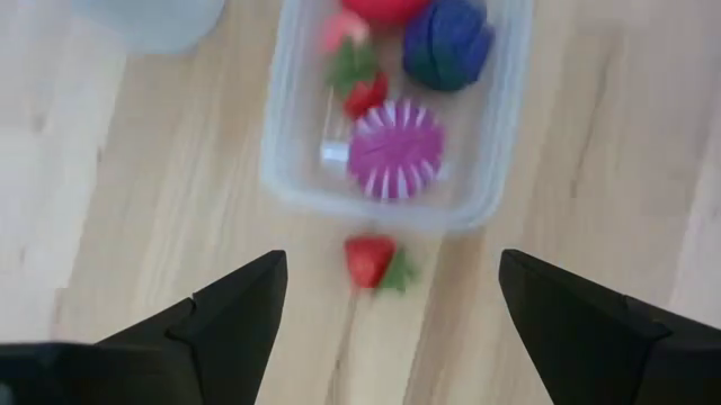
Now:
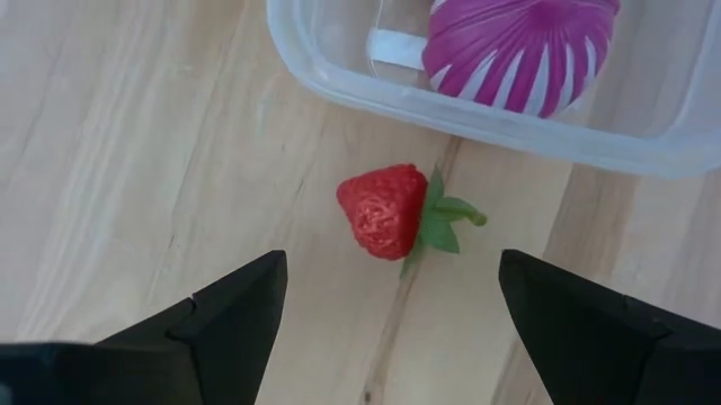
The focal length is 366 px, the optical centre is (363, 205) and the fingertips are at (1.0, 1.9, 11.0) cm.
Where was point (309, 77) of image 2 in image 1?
[282, 199]
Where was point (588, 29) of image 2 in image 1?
[424, 153]
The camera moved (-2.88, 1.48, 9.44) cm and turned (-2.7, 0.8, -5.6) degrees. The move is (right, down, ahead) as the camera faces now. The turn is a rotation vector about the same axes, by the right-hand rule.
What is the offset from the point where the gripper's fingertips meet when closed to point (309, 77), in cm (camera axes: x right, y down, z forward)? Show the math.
Same point in image 1: (282, 199)
Lens distortion: small
Without the rotation = (282, 199) rotated by (2.7, -0.8, 5.6) degrees = (278, 174)
Shift in y = 174 - 77 = 97 px
Pixels from centre = 174 - 205 = -31 px
Depth = (focal length * move down - pixels from centre * move ahead) / shift = (366 * 1.48 - (-31) * 9.44) / 97 = (541.68 - (-292.64)) / 97 = 834.32 / 97 = 8.6 cm
Right of the camera = (x - centre x) * depth / focal length = (309 - 363) * 8.6 / 366 = -1.3 cm
Down from the camera = (y - centre y) * depth / focal length = (77 - 205) * 8.6 / 366 = -3.0 cm
Offset = (right, down, depth) - fingertips = (-1.3, -3.0, 8.6) - (1.0, 1.9, 11.0) = (-2.3, -4.9, -2.4) cm
Would closing now pinch that exact spot? no
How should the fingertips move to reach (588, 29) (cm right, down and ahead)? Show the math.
Same point in image 1: (424, 153)
Lens distortion: small
Without the rotation = (424, 153) rotated by (2.7, -0.8, 5.6) degrees = (425, 141)
Shift in x = 425 - 588 = -163 px
Pixels from centre = 425 - 363 = 62 px
Depth = (focal length * move right - pixels from centre * move ahead) / shift = (366 * (-2.88) - 62 * 9.44) / (-163) = (-1054.08 - 585.28) / (-163) = -1639.36 / (-163) = 10.1 cm
Right of the camera = (x - centre x) * depth / focal length = (588 - 363) * 10.1 / 366 = 6.2 cm
Down from the camera = (y - centre y) * depth / focal length = (29 - 205) * 10.1 / 366 = -4.9 cm
Offset = (right, down, depth) - fingertips = (6.2, -4.9, 10.1) - (1.0, 1.9, 11.0) = (5.2, -6.8, -0.9) cm
Would closing now pinch that exact spot? no
